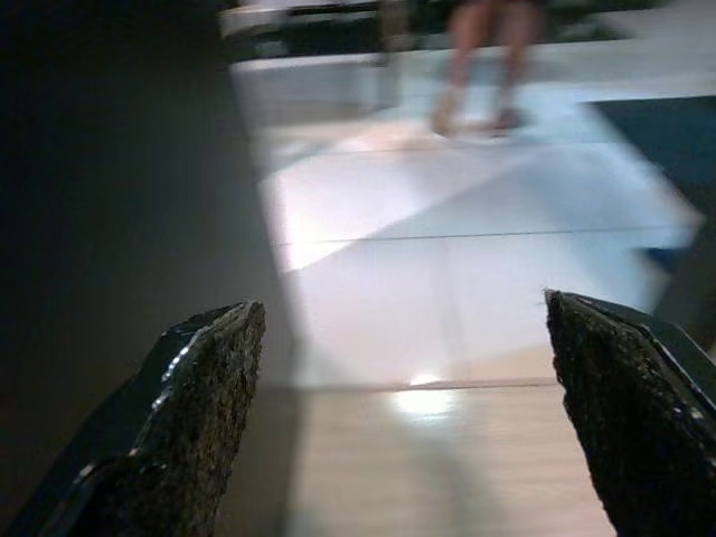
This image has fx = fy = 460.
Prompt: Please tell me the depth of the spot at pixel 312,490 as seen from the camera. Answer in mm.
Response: 804 mm

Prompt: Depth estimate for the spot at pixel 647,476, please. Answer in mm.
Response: 70 mm

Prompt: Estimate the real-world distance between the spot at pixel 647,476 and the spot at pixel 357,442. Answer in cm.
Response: 83 cm

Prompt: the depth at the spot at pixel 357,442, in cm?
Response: 85 cm

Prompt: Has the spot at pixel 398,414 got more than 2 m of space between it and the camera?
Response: Nope

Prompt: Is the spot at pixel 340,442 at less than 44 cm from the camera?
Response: Nope

